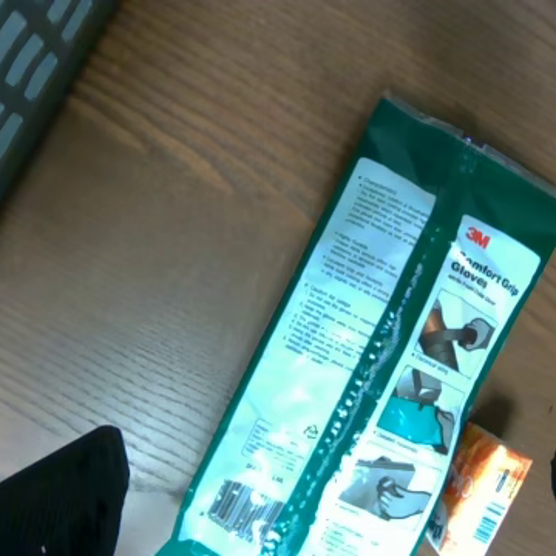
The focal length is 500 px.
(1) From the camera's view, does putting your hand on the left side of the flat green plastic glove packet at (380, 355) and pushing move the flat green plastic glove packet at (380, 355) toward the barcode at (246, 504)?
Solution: no
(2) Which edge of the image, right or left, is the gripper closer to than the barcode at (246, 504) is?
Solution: right
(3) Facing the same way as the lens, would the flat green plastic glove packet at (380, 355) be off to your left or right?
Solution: right
